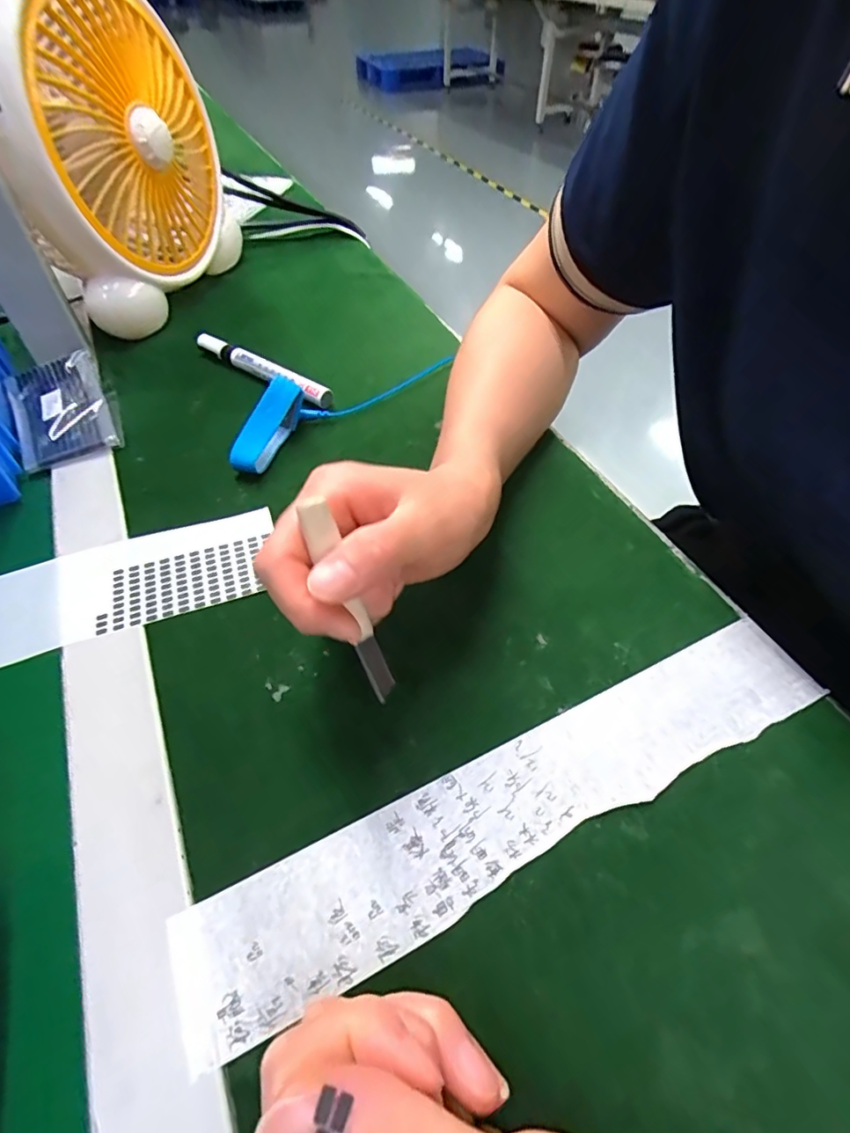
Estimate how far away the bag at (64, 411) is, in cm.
38.5
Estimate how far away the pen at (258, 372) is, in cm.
42.5
